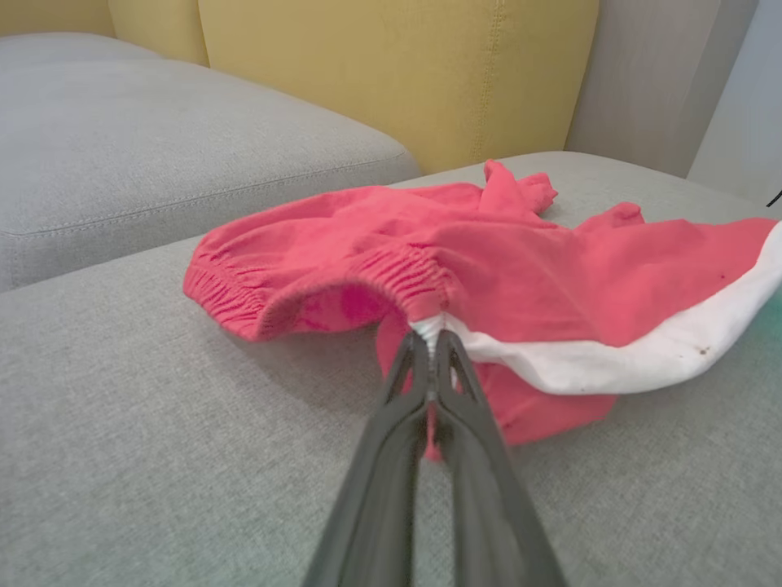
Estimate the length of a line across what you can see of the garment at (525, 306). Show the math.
Physical size ≈ 23.6 cm
Opposite edges: (202, 240), (727, 348)
Apparent size = sqrt((727 - 202)^2 + (348 - 240)^2) = 536 px
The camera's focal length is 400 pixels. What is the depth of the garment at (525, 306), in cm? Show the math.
Distance = focal length * physical size / apparent size = 400 * 23.6 / 536 = 17.6 cm
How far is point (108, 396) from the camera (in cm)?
15.7
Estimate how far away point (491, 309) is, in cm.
12.9
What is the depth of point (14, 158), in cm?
44.5
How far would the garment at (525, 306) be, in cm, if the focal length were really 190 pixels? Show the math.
Distance = focal length * physical size / apparent size = 190 * 23.6 / 536 = 8.4 cm
